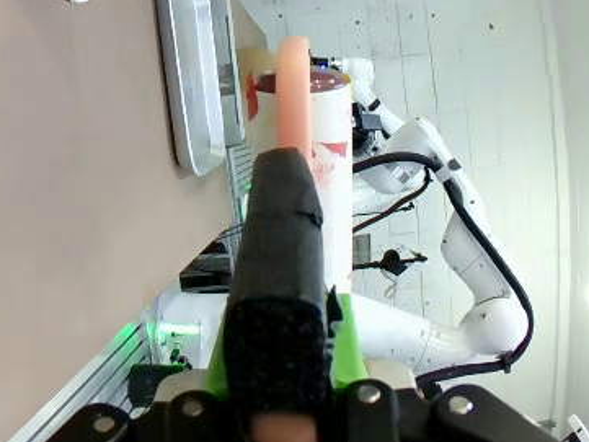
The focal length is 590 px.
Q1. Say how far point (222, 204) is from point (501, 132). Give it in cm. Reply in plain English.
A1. The segment joining point (222, 204) and point (501, 132) has a length of 329.2 cm.

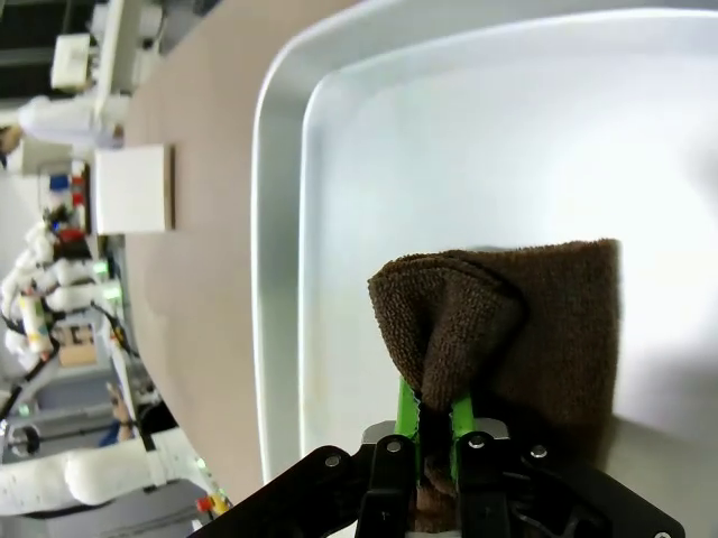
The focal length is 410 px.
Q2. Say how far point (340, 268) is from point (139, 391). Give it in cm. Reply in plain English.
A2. The segment joining point (340, 268) and point (139, 391) has a length of 243.4 cm.

